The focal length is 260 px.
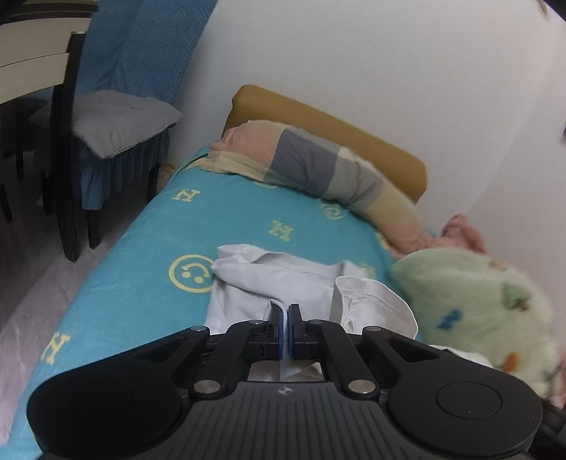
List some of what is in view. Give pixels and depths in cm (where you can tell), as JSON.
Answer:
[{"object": "pale green fleece blanket", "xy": [478, 300], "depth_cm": 36.9}, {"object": "white shirt", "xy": [283, 283]}, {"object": "mustard headboard", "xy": [336, 123], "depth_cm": 88.1}, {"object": "bed", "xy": [148, 255], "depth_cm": 34.6}, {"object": "long bolster pillow", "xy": [318, 170], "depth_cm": 64.1}]

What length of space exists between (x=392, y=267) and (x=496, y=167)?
3.244 ft

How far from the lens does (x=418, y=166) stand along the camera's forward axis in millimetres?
945

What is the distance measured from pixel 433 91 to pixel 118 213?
53.63 inches

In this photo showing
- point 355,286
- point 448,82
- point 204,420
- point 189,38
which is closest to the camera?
point 204,420

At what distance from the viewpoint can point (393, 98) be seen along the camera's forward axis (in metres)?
0.867

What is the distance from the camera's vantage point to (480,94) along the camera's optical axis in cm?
76.2

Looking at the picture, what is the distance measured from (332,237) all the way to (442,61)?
91.0 cm

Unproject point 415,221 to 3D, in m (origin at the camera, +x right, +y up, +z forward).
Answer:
(0.377, 0.063, 0.700)

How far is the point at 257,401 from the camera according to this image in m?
0.054

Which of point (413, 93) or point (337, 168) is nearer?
point (337, 168)

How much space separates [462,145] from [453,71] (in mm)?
337

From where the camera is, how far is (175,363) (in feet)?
0.221

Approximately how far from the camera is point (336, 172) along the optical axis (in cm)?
65.4

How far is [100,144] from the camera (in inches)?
19.51

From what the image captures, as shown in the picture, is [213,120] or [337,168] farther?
[213,120]

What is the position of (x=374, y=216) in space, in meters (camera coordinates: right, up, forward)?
(0.237, 0.071, 0.672)

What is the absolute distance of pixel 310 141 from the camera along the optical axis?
0.673m
